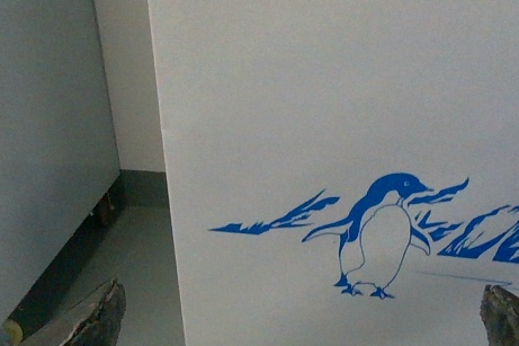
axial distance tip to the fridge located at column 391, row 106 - 0.23 m.
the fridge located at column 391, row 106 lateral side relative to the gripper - Right.
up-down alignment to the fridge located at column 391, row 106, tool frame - 0.03 m down.
